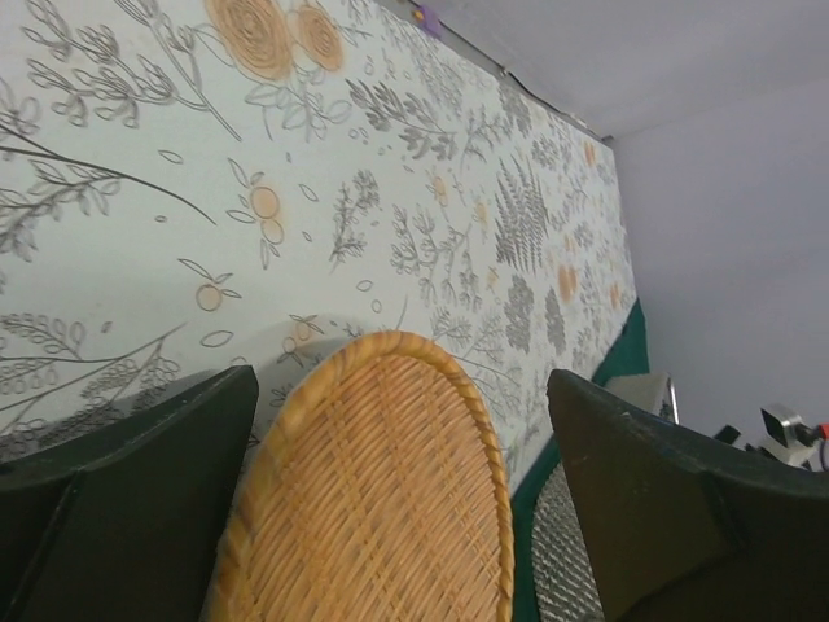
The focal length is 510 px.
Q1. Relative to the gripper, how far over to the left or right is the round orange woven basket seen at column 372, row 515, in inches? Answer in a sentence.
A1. The left/right gap between the gripper fingers and the round orange woven basket measures 0.4 in to the left.

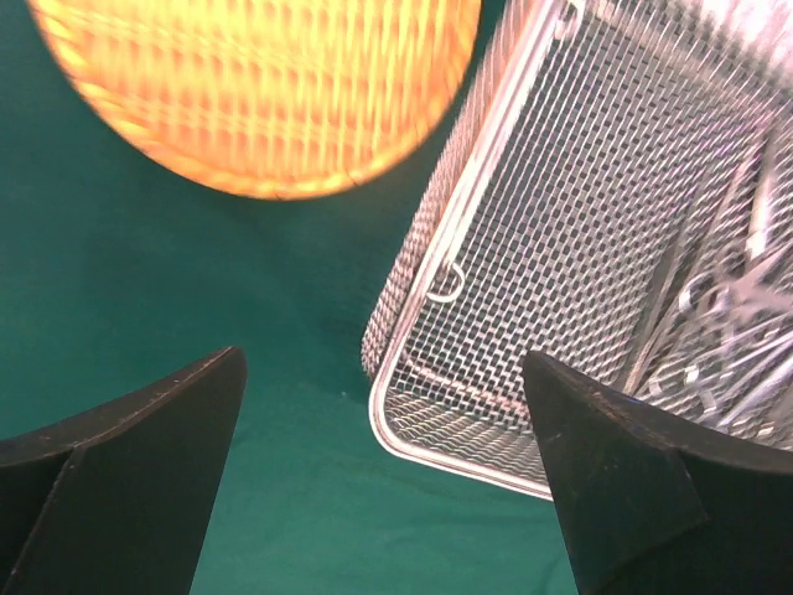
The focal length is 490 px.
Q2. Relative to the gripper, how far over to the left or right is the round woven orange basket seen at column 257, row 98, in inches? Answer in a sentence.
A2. The left/right gap between the gripper fingers and the round woven orange basket measures 2.2 in to the left.

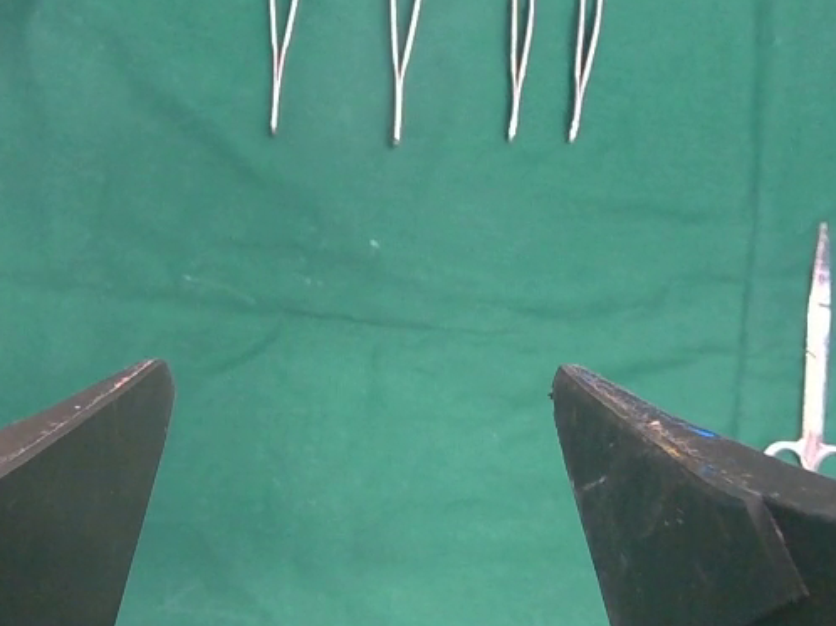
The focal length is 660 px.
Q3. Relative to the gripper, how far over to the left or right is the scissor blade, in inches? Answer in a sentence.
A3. The left/right gap between the gripper fingers and the scissor blade measures 8.7 in to the right.

